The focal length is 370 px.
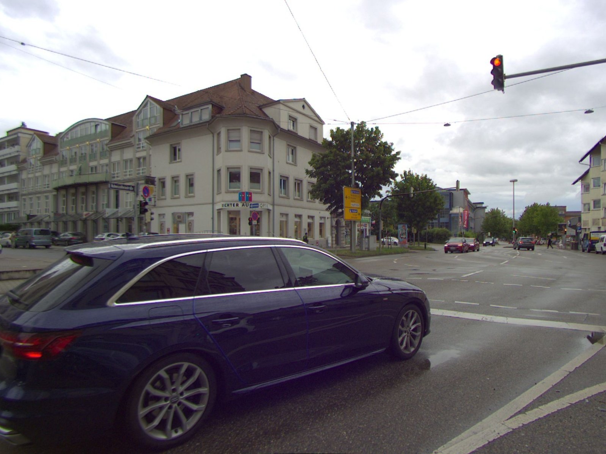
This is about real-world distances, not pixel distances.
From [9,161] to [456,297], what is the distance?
76965mm

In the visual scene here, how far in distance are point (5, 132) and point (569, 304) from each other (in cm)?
8664

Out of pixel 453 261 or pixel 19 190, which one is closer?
pixel 453 261

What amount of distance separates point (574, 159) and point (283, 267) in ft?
237

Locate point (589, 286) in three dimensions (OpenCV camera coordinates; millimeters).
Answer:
(7774, 1556, 9925)

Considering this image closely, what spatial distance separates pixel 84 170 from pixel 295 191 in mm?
28501

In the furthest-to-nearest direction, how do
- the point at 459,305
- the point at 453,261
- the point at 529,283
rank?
the point at 453,261 → the point at 529,283 → the point at 459,305

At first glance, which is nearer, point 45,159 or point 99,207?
point 99,207

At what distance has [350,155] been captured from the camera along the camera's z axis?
30.0 metres

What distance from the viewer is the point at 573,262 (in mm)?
18104

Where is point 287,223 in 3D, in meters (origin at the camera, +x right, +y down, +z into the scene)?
(-1.56, -0.35, 37.44)

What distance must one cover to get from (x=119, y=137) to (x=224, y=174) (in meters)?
19.0

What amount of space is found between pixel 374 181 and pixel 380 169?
1203mm

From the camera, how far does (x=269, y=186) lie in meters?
35.0

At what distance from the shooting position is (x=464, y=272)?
42.8 ft

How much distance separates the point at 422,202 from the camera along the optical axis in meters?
50.0

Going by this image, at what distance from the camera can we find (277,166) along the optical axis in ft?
119

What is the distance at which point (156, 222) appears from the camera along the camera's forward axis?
38582 millimetres

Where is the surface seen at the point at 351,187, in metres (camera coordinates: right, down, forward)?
(3.88, -3.02, 29.79)

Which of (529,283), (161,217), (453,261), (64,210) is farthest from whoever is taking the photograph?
(64,210)

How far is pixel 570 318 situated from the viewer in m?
6.43

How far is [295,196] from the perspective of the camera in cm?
3863

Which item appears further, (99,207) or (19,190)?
(19,190)
